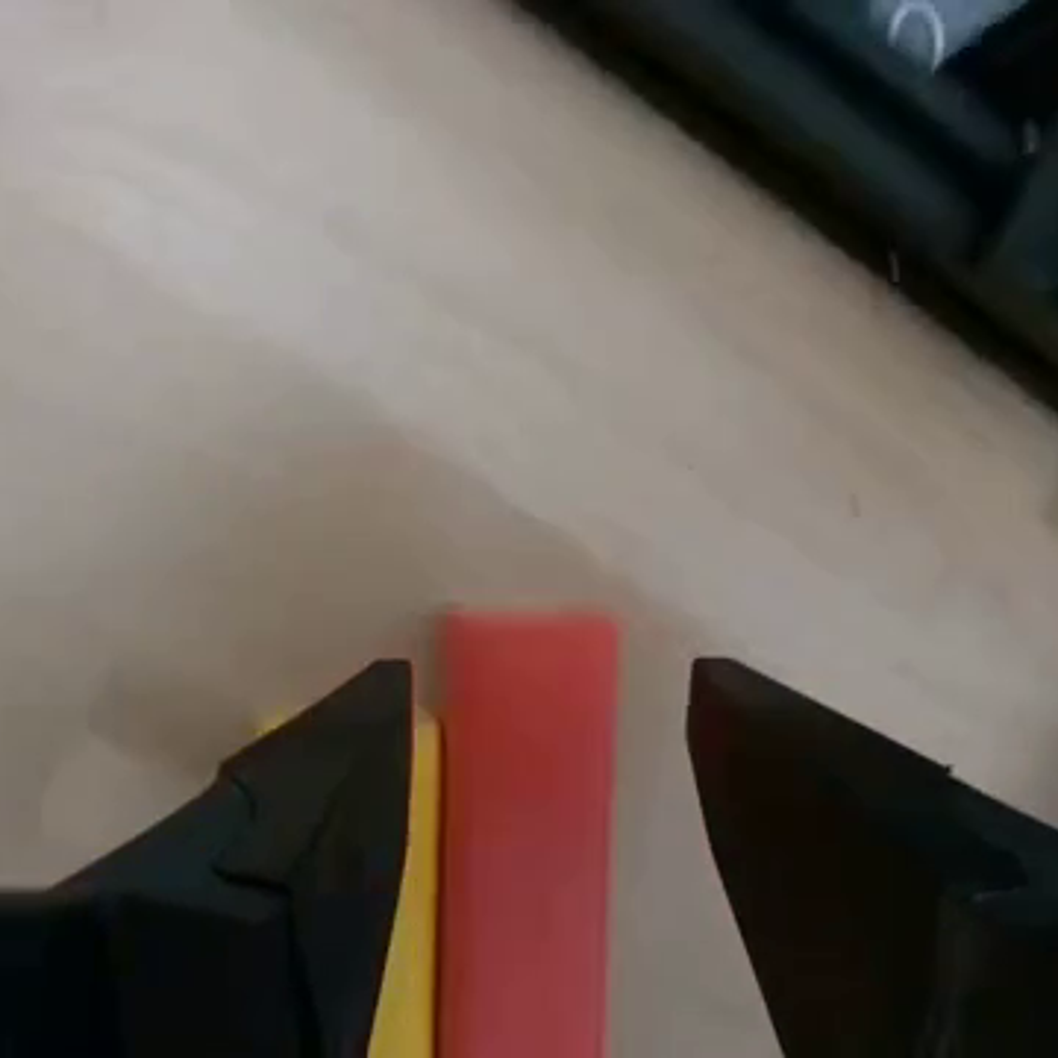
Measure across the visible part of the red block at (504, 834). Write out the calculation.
True span ~ 2.5 cm
Opposite edges: (443, 834), (611, 835)
Apparent span = sqrt((611 - 443)**2 + (835 - 834)**2) = 168 px
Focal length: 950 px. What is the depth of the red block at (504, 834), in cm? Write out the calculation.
Distance = focal length * true span / apparent span = 950 * 2.5 / 168 = 14.1 cm
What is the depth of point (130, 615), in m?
0.131
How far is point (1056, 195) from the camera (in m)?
0.132
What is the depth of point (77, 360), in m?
0.129
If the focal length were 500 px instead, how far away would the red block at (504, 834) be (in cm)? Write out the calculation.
Distance = focal length * true span / apparent span = 500 * 2.5 / 168 = 7.4 cm
